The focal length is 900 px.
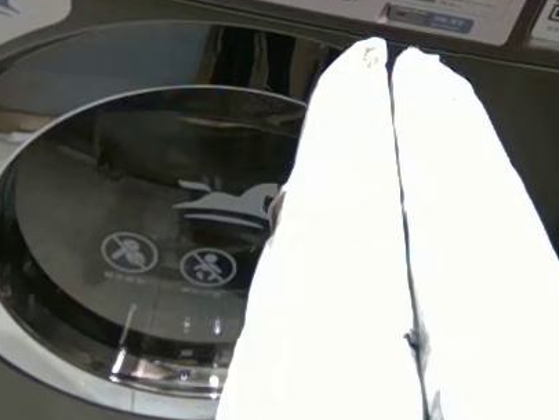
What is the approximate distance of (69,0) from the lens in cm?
63.4

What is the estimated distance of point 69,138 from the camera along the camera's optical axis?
2.481ft

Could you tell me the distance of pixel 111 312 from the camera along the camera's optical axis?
93.4 cm

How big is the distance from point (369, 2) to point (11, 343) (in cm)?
53.6

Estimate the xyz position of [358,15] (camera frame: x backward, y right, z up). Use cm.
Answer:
(-63.6, 5.6, 13.8)

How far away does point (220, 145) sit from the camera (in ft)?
2.49

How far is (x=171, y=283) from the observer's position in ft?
2.93

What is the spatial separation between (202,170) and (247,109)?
8.4cm

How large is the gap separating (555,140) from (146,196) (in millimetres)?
353

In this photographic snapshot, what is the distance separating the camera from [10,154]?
2.495 ft

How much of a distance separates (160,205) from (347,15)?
27.1 centimetres

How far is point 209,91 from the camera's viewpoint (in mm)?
712

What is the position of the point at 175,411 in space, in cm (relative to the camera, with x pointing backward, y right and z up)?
(-102.1, -11.3, -21.8)

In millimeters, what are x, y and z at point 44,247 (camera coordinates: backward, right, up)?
(-869, -221, -34)

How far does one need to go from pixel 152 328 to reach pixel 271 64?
14.55 inches

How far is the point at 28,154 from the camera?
769mm

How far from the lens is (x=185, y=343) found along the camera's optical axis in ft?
3.12
